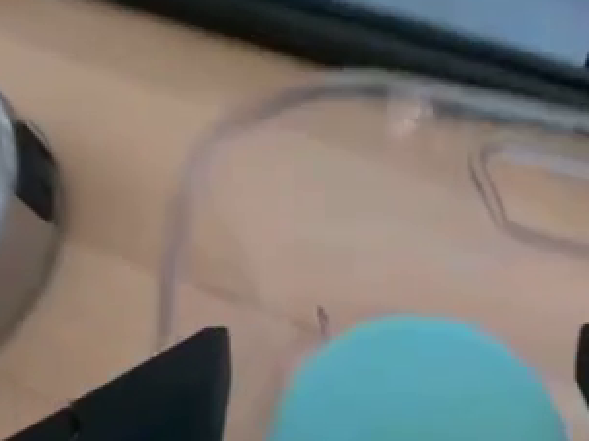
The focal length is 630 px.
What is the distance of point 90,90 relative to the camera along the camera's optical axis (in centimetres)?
25.3

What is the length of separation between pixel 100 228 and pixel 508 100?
152 millimetres

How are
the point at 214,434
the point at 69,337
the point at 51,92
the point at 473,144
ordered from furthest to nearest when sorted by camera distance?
the point at 51,92 → the point at 473,144 → the point at 69,337 → the point at 214,434

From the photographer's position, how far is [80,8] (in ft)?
0.896

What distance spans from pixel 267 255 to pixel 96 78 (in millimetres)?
103

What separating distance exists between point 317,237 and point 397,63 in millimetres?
73

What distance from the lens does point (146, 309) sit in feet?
0.688

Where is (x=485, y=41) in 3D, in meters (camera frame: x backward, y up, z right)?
(-0.228, 0.065, 0.070)

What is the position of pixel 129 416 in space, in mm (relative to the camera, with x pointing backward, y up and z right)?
(-73, -22, -19)

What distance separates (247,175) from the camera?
0.230m

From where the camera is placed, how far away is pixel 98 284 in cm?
21.5

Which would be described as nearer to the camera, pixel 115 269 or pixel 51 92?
pixel 115 269

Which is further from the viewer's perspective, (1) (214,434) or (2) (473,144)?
(2) (473,144)

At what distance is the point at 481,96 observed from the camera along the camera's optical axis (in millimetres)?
230

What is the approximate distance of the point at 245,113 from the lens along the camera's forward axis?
24.2cm

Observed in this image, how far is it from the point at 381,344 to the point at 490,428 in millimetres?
20

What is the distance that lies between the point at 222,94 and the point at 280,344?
0.334ft

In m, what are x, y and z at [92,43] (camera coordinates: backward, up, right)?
(-0.264, 0.070, -0.080)

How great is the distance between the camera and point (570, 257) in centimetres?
20.5

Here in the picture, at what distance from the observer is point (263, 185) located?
0.228 metres

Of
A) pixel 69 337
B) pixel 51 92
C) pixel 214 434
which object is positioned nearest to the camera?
pixel 214 434

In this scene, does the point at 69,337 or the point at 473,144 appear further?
the point at 473,144

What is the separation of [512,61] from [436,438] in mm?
174
